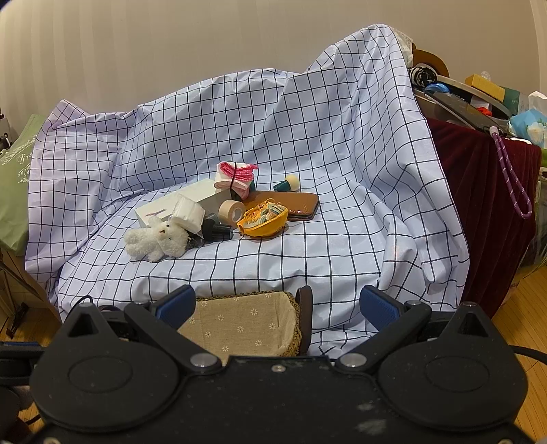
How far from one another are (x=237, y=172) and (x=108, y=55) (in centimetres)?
60.7

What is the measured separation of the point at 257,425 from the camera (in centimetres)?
3.7

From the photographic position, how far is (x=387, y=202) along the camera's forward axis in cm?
43.8

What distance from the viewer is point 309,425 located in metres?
0.037

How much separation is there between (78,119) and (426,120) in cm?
86.9

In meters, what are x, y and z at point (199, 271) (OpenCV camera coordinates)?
(-0.121, 0.068, 0.364)

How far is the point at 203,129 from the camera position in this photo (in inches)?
24.57

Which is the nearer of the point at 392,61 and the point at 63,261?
the point at 63,261

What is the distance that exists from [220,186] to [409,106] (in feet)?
1.237

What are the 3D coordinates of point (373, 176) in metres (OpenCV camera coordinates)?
(0.176, -0.092, 0.456)

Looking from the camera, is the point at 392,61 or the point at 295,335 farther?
the point at 392,61

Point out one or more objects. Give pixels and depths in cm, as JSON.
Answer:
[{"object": "white tissue pack", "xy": [188, 213], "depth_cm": 39.6}, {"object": "tape roll", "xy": [231, 211], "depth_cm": 43.9}, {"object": "cluttered maroon-draped stand", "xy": [485, 191], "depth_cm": 26.0}, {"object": "white plush bear", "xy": [156, 241], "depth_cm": 37.6}, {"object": "brown case", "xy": [297, 203], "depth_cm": 47.3}, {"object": "orange pouch", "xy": [263, 219], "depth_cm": 38.2}]

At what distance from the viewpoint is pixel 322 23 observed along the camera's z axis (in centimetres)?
53.0

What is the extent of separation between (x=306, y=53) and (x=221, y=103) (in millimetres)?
270

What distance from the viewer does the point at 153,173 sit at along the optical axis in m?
0.626

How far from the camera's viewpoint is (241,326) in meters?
0.338

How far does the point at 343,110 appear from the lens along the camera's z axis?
570mm

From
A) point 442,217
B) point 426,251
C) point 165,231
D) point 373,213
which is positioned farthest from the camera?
point 373,213
